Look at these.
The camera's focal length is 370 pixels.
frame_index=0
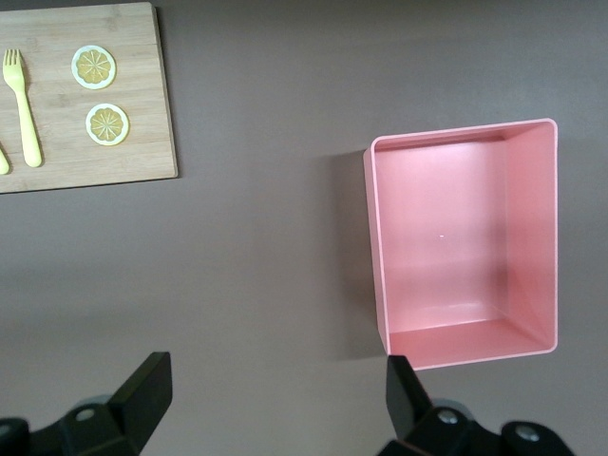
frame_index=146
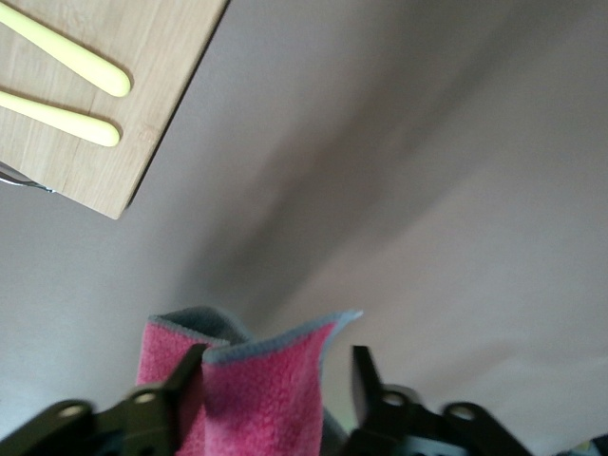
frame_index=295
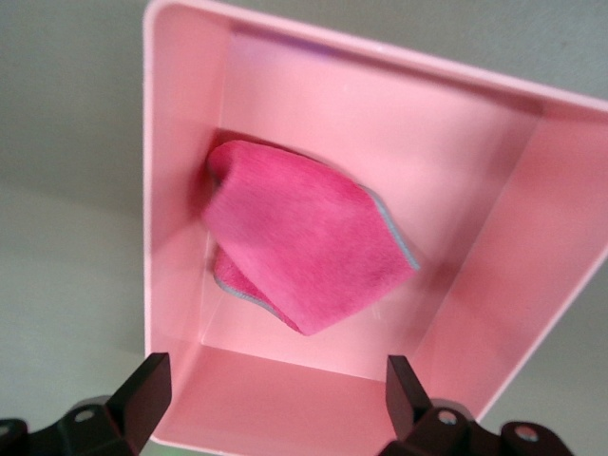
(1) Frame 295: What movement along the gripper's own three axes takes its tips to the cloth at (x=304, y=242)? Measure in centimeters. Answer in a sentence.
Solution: Reaching the cloth at (x=304, y=242) means the fingers travel 1.0 cm to the right, 3.6 cm up and 12.1 cm forward.
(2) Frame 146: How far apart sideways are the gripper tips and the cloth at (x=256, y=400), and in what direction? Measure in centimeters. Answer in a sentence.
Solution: The side-to-side move that centers the gripper on the cloth at (x=256, y=400) is 0.8 cm to the left.
